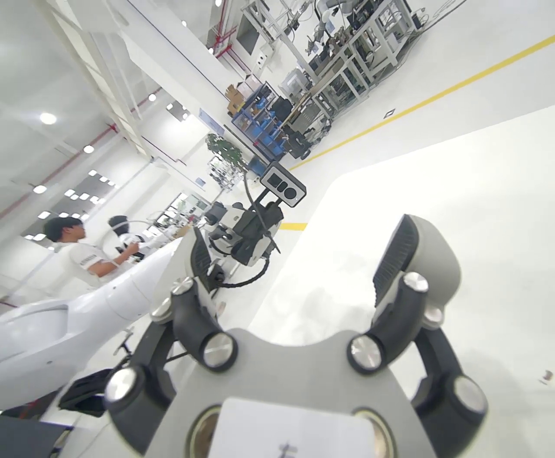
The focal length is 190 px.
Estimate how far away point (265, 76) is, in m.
5.373
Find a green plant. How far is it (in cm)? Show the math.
Pixel: (217, 143)
Endpoints: (207, 137), (246, 165)
Span in the image = sqrt((246 - 207)**2 + (165 - 137)**2) = 48 px
True span ~ 131.1 cm
Distance = focal length * true span / span in the image = 190 * 131.1 / 48 = 518.9 cm
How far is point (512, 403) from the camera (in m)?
0.163
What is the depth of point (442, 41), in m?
2.512
